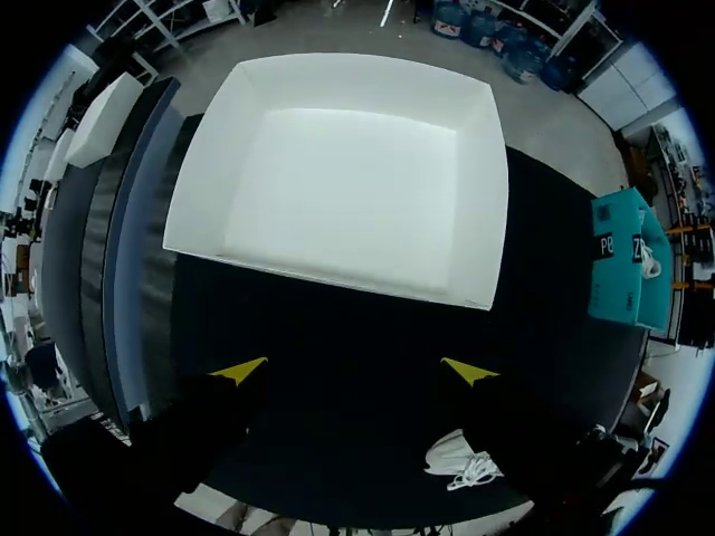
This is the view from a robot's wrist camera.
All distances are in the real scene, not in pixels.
So how far is pixel <162, 239> from pixel <458, 243>?
Answer: 55.4cm.
What's the camera's distance to pixel <463, 261>?
Answer: 29.5cm.
How far from the camera would you say pixel <241, 201> is?
Answer: 35.5cm.
Camera-to-pixel <162, 239> range?
Answer: 36.6cm.
Which of these two is further from the camera: pixel <178, 180>, pixel <373, 238>?
Answer: Pixel <373, 238>.
Would pixel <354, 195> be more than 70cm from the camera in this shot?
Answer: No.
How far is pixel <458, 243> from me, looking through this camera?
Answer: 32.0cm.
